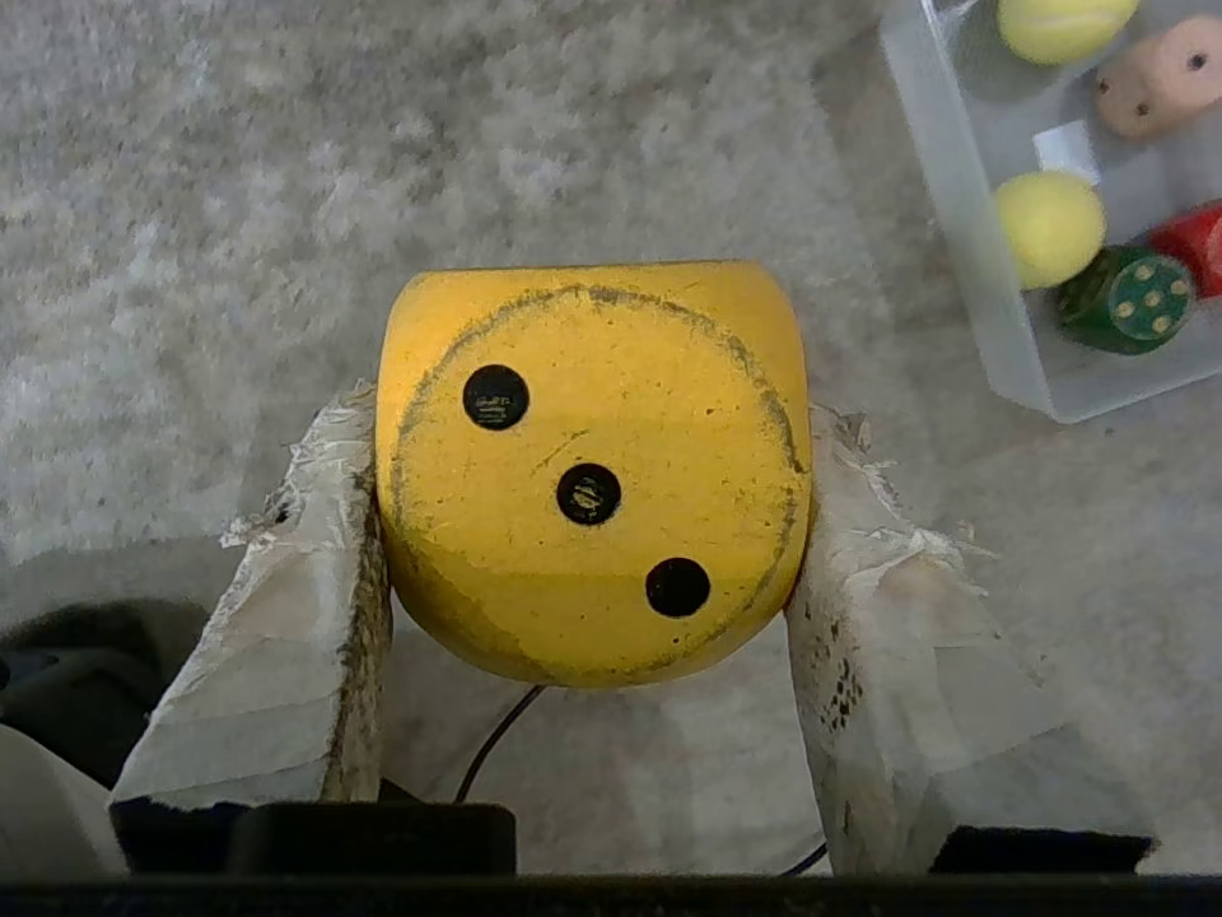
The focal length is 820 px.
The tennis ball at [1053, 218] sits 0.431 m from the camera.
The estimated width of the tennis ball at [1053, 218] is 0.051 m.
